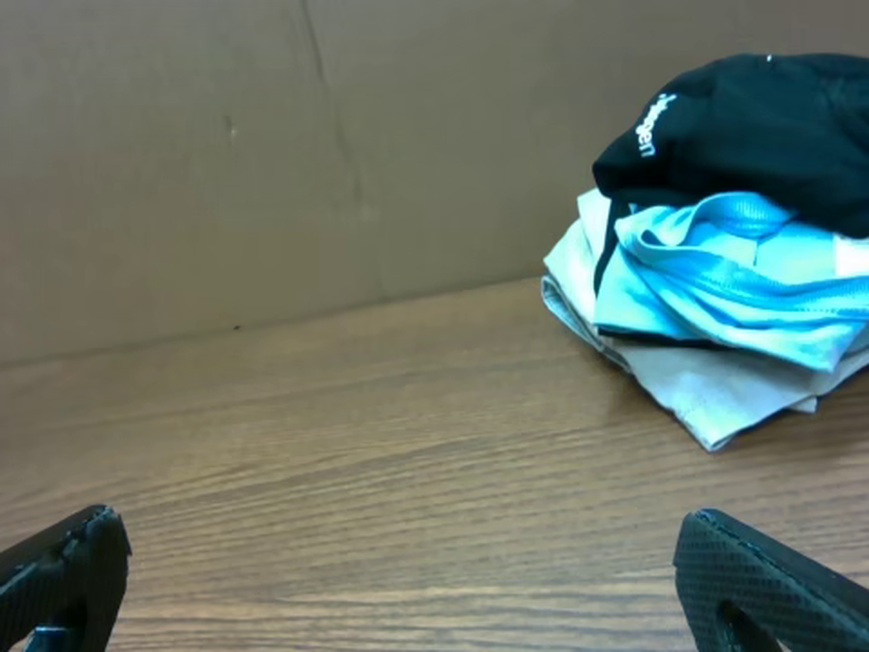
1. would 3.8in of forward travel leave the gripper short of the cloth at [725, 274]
yes
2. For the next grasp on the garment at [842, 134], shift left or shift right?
Right for the garment at [842, 134].
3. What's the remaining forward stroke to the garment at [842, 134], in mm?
About 244mm, forward only.
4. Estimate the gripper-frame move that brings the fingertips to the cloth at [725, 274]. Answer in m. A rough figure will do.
It's 0.18m right, 0.04m down and 0.23m forward.
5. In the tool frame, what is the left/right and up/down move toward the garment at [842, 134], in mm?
Shift 227mm right and 35mm up.
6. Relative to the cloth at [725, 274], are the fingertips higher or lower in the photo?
The fingertips are lower in the photo.
